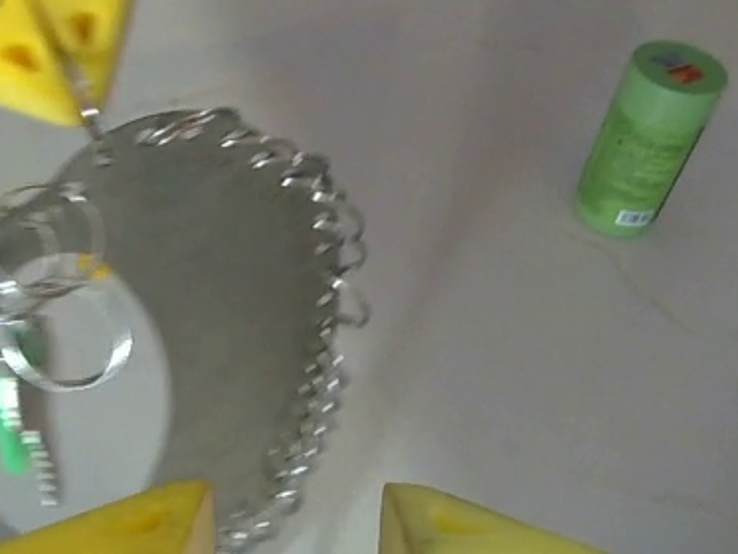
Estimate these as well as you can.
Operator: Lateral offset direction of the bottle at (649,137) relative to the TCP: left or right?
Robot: Confirmed: right.
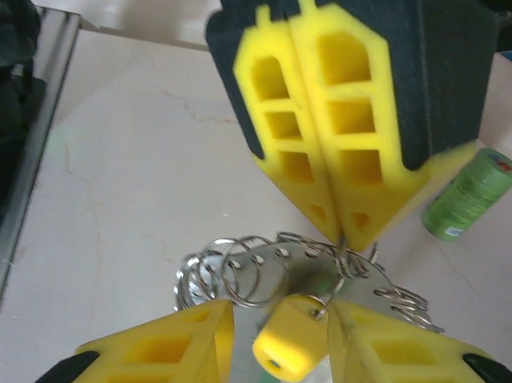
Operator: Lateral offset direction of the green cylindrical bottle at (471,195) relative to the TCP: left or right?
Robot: Confirmed: right.
